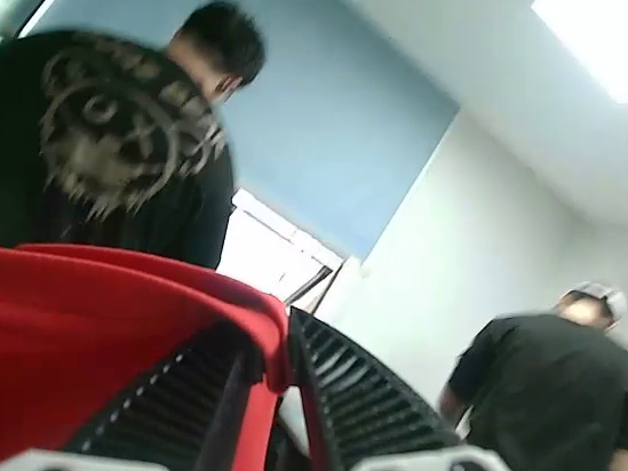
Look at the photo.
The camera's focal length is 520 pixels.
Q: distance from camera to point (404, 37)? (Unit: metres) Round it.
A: about 2.84 metres
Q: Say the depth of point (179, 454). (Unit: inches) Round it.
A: about 3 inches
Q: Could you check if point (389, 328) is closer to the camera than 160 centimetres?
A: no
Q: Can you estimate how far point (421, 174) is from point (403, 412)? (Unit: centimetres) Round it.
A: about 303 centimetres
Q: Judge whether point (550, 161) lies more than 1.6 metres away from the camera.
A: yes
